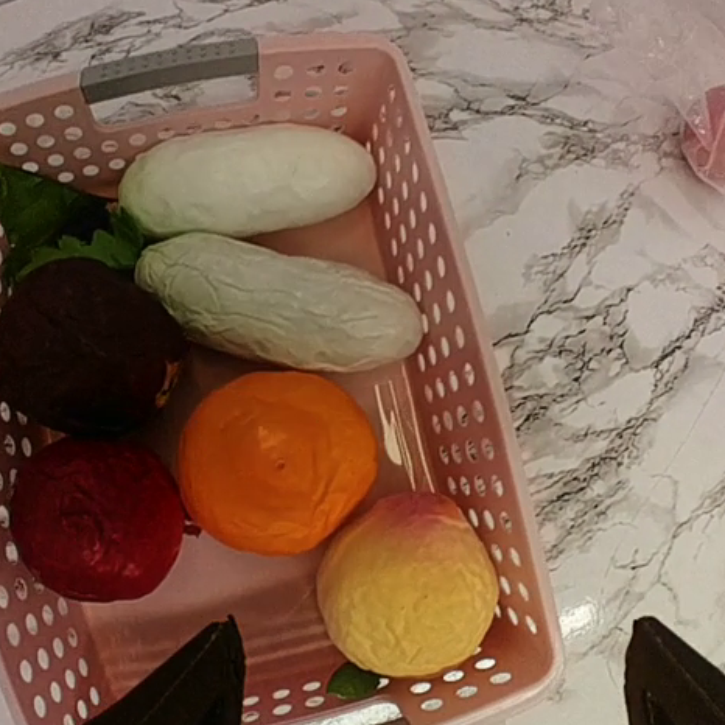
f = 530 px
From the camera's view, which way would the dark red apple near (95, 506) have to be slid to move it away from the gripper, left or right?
left
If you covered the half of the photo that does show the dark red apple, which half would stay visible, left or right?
right
